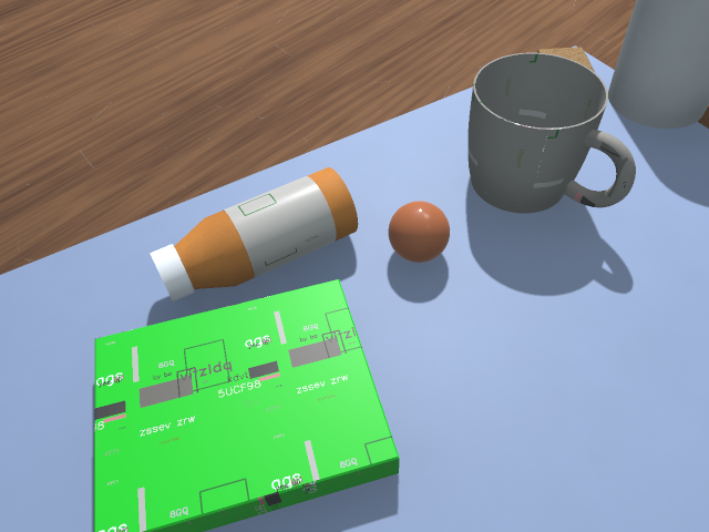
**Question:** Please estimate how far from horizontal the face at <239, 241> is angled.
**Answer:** about 39°

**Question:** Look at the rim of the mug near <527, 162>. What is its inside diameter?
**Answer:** about 7.4 cm

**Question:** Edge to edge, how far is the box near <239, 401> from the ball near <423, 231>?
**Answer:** about 4.0 cm

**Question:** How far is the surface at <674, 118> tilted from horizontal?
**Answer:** about 88°

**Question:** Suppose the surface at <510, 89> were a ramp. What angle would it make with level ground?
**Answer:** about 88°

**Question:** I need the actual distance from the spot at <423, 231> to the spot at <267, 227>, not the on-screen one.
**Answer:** about 8.7 cm

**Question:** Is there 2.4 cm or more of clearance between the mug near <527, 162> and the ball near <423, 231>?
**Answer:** yes

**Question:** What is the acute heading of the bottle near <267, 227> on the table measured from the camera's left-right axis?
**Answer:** about 30°

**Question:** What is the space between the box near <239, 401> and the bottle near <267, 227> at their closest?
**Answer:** about 1.5 cm

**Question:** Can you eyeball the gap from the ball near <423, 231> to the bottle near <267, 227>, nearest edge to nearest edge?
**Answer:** about 1.8 cm

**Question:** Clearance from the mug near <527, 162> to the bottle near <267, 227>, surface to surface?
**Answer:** about 8.4 cm

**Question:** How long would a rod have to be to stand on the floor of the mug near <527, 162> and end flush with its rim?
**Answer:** about 6.4 cm

